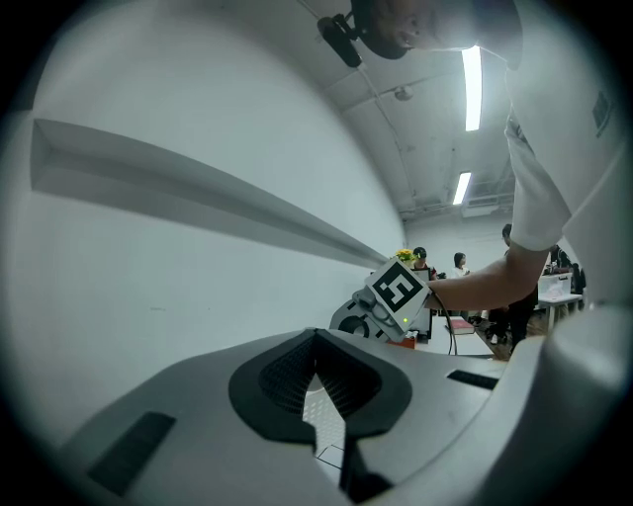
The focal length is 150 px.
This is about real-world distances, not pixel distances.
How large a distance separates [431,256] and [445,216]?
4.267ft

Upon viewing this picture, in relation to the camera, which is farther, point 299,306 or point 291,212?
point 299,306

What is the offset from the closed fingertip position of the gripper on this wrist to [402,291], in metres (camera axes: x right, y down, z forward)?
(0.107, -0.003, 0.070)

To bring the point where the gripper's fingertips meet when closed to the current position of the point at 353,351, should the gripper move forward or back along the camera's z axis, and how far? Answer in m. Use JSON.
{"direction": "back", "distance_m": 0.037}

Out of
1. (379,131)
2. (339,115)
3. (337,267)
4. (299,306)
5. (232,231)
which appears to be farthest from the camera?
(379,131)

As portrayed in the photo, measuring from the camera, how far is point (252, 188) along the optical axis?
0.497 metres

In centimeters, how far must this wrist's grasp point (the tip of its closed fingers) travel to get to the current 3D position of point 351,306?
15.3

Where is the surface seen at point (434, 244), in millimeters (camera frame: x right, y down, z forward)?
(3543, -249, 3756)

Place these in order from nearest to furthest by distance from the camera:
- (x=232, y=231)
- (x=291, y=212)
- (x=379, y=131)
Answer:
(x=232, y=231)
(x=291, y=212)
(x=379, y=131)

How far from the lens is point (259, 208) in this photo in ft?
2.168

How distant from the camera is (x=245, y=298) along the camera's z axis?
585mm

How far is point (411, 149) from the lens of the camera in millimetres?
2087

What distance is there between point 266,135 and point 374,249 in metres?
1.326

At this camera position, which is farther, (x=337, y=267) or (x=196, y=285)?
(x=337, y=267)

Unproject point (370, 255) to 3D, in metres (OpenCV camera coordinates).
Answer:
(0.668, 0.031, 1.750)

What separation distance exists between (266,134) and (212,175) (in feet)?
1.062

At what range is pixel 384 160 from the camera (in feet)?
7.450

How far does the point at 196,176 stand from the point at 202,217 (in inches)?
5.97

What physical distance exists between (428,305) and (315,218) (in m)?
0.643

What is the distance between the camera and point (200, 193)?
1.519 feet

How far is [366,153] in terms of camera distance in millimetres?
1916

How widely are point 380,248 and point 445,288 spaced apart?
1.543 m

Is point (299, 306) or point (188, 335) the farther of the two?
point (299, 306)

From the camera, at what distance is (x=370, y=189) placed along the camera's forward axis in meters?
1.690

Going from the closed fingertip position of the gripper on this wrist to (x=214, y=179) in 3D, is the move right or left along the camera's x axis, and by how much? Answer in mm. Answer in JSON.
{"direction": "left", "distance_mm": 353}

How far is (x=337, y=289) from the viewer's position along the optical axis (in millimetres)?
1148

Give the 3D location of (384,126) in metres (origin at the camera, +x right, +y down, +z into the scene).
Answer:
(0.985, -1.819, 1.645)
